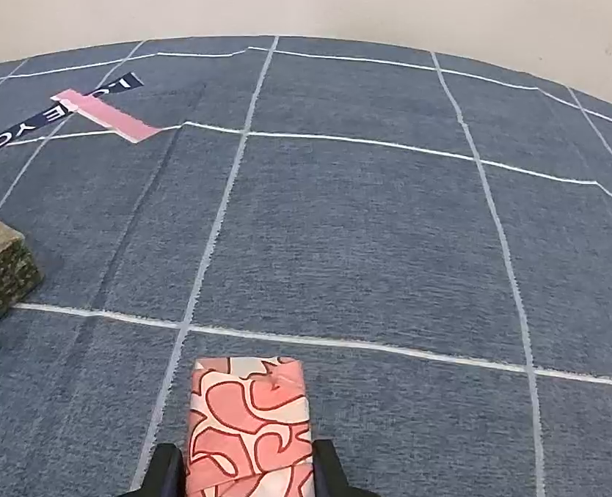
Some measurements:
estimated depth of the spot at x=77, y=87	29.6 centimetres
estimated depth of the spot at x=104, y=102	27.4 centimetres
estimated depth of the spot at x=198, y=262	17.2 centimetres
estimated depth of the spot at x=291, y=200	19.8 centimetres
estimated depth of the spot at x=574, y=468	11.8 centimetres
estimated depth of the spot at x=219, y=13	34.4 centimetres
